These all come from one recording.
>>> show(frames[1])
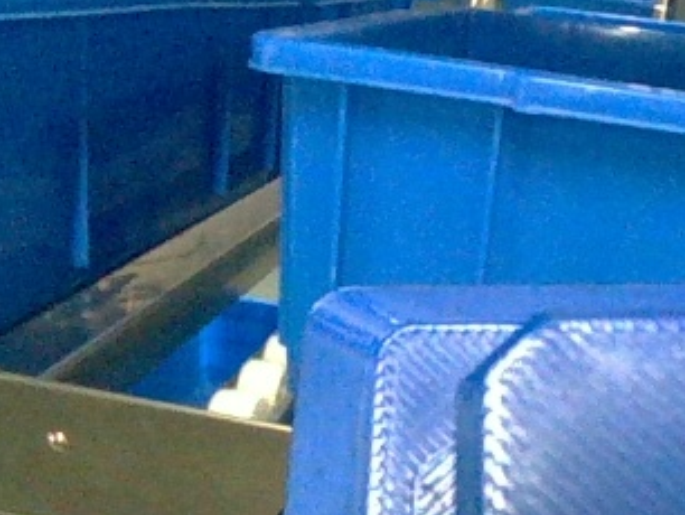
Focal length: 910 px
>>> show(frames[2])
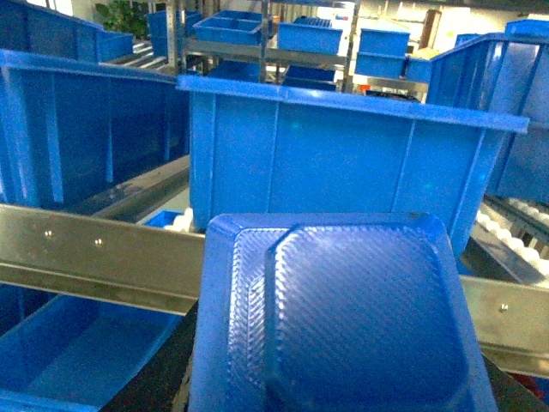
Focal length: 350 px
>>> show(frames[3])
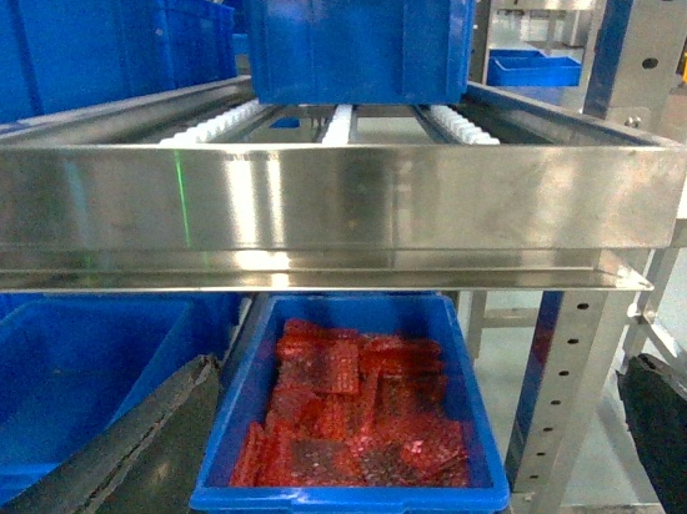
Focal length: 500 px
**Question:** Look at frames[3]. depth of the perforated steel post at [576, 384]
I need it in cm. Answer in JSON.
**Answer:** {"result_cm": 57.9}

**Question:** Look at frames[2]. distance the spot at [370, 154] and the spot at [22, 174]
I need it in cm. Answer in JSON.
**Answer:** {"result_cm": 36.4}

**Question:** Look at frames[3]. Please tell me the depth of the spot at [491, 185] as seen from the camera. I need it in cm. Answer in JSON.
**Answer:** {"result_cm": 30.6}

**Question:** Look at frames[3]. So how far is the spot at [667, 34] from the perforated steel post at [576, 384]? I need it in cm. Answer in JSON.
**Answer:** {"result_cm": 38.7}

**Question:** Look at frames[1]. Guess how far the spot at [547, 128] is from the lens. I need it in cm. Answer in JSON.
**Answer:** {"result_cm": 35.1}

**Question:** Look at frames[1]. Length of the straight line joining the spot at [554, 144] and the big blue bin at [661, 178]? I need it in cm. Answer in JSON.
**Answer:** {"result_cm": 4.5}

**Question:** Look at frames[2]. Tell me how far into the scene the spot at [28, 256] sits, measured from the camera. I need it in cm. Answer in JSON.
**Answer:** {"result_cm": 37.4}

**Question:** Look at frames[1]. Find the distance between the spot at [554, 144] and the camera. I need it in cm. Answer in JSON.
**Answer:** {"result_cm": 35.3}

